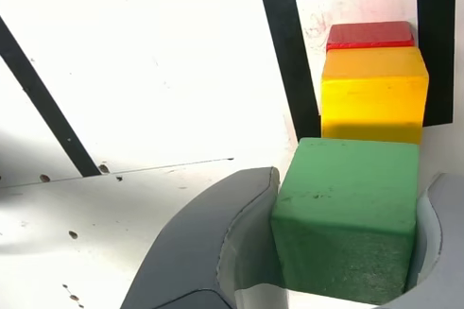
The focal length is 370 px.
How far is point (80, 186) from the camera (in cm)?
31.8
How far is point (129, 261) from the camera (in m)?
0.371
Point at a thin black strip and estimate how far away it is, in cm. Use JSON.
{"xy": [40, 96], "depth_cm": 26.7}
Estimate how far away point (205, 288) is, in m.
0.076
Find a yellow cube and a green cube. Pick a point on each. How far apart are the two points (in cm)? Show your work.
Yellow cube: at (373, 92), depth ≈ 14.2 cm
Green cube: at (344, 209), depth ≈ 10.1 cm
Offset in the image plane ≈ 4.9 cm
Depth offset = 14.2 - 10.1 = 4.1 cm
Distance = √(offset in the image plane² + depth offset²) = √(4.9² + 4.1²) = 6.4 cm
